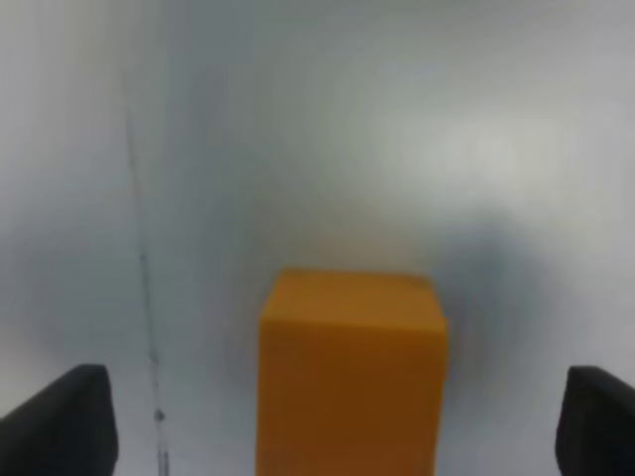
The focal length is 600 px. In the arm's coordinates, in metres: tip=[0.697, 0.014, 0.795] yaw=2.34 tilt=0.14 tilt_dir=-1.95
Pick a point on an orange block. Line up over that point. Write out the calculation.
Orange block: at (350, 367)
Spot straight below the gripper: (340, 374)
Offset right in the picture ≈ 0.002 m
Offset up in the picture ≈ 0.002 m
Picture right, in the arm's axes = (cos(yaw), sin(yaw)) = (cos(2.34), sin(2.34)) = (-0.696, 0.718)
Picture up, in the arm's axes = (-sin(yaw), cos(yaw)) = (-0.718, -0.696)
Move = offset right × picture right + offset up × picture up = 0.002 × (-0.696, 0.718) + 0.002 × (-0.718, -0.696) = (-0.003, 0.000) m
Target = tip + move = (0.697, 0.014) + (-0.003, 0.000) = (0.694, 0.014) m
Length of the move = √((-0.003)² + 0.000²) = 0.003 m
Lined up before moving (within 0.02 m)? 0.003 < 0.02, so yes
